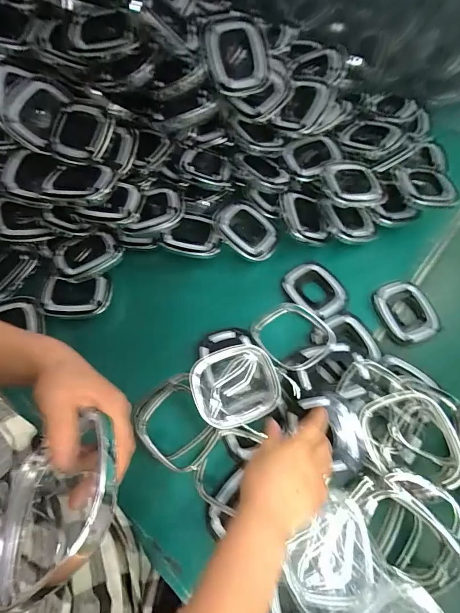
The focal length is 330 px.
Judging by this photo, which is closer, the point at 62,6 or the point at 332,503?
the point at 332,503

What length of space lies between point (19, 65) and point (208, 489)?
75.5cm

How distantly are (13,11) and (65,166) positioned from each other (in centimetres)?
28.1

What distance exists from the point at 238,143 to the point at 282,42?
275 mm

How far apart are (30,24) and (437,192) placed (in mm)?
752

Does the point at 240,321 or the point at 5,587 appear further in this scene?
the point at 240,321

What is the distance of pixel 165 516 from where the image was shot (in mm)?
447

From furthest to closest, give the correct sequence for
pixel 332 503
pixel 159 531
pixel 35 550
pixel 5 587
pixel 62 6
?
pixel 62 6 → pixel 159 531 → pixel 332 503 → pixel 35 550 → pixel 5 587

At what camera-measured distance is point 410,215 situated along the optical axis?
618 mm

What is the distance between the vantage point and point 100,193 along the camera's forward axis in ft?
1.627

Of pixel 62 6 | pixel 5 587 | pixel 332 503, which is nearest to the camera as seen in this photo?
pixel 5 587

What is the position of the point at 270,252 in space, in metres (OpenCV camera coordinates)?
(0.074, -0.098, 0.607)

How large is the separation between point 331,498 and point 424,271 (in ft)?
1.419

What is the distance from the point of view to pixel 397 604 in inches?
13.93

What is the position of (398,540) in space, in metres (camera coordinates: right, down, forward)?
(0.216, 0.300, 0.426)

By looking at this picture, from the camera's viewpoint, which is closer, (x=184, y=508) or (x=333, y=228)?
(x=184, y=508)

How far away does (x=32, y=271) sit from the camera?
0.600 metres

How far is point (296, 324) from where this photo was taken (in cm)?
56.4

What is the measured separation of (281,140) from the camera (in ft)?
1.959

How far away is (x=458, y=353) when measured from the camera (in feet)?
2.955

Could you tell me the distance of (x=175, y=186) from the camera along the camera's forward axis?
0.626 metres

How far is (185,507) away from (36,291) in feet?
1.413

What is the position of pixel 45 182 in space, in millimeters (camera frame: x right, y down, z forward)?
(-294, -199, 532)
